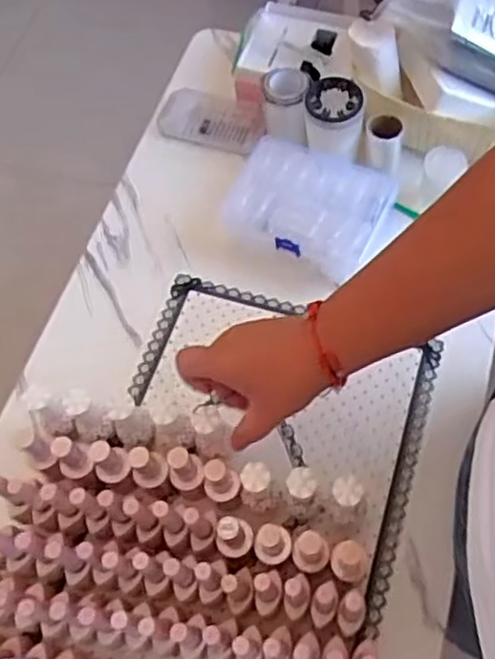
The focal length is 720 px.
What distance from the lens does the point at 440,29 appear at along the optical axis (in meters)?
0.682

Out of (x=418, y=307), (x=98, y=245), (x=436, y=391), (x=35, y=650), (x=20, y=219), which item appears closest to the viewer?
(x=418, y=307)

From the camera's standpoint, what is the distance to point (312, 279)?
733 millimetres

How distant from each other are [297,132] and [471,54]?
0.193m

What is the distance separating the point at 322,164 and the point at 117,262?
9.49 inches

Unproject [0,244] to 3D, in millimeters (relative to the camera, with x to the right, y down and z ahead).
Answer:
(-651, -229, 1950)

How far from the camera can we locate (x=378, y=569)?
2.038 ft

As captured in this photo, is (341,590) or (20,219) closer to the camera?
(341,590)

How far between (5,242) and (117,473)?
145.3 cm

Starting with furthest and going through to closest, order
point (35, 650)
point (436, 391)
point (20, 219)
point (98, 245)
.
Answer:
point (20, 219)
point (98, 245)
point (436, 391)
point (35, 650)

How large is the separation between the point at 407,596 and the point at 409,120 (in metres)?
0.464

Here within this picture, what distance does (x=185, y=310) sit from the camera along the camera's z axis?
74.9 centimetres

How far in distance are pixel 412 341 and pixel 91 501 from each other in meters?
0.284

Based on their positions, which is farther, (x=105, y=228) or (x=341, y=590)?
(x=105, y=228)

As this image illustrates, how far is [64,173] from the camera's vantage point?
1.870 m

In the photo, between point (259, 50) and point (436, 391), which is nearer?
point (436, 391)

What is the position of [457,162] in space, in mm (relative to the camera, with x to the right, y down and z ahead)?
(218, -174, 718)

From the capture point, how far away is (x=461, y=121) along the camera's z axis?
722 millimetres

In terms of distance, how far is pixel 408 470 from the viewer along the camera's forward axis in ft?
2.169

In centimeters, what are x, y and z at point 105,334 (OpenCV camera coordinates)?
(-14.1, 0.3, 73.8)

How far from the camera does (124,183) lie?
0.830 meters

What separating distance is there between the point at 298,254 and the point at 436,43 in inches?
10.10

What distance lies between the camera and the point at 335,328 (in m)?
0.527
